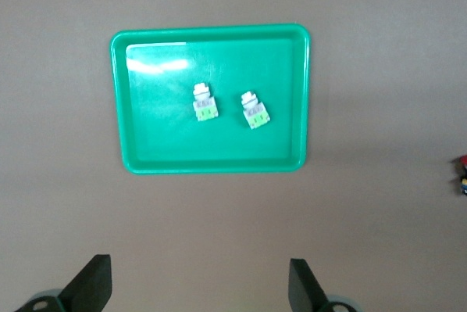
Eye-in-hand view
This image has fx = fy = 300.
- To get my fingers lined up with the green tray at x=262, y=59, which way and how far do I move sideways, in cm?
- Should be 8.5cm right.
- tcp to the green tray along the approach axis, how far
In cm, please.
- Still 38.5cm.
